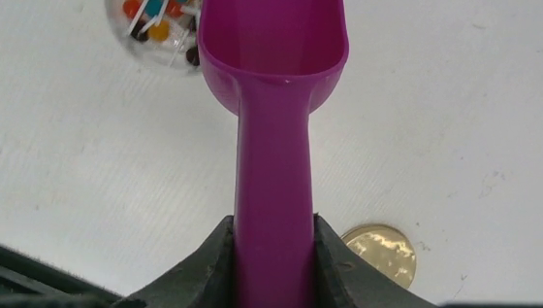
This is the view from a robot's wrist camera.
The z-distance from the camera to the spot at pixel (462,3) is 33.7cm.
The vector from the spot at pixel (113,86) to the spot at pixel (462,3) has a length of 27.9cm.
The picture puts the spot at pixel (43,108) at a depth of 30.9cm.
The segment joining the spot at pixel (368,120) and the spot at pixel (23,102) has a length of 26.5cm.
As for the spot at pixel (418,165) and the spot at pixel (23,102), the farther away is the spot at pixel (418,165).
